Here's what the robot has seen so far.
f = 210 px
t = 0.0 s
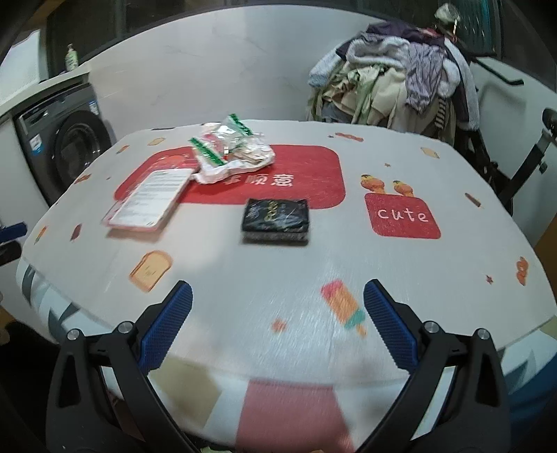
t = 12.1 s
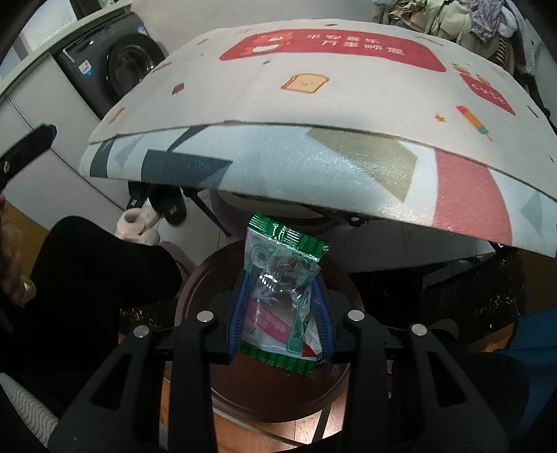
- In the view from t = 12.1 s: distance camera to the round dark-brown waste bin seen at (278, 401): 0.20 m
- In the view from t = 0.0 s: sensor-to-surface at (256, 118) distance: 1.09 m
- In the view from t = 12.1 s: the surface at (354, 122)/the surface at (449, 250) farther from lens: the surface at (449, 250)
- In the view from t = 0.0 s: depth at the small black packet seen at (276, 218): 0.20 m
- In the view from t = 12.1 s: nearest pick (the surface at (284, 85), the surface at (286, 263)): the surface at (286, 263)
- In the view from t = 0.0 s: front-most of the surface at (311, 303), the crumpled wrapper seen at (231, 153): the surface at (311, 303)
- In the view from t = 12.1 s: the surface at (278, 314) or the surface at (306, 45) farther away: the surface at (306, 45)
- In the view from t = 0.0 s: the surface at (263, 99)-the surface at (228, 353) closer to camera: the surface at (228, 353)
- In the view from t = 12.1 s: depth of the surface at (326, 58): 0.21 m
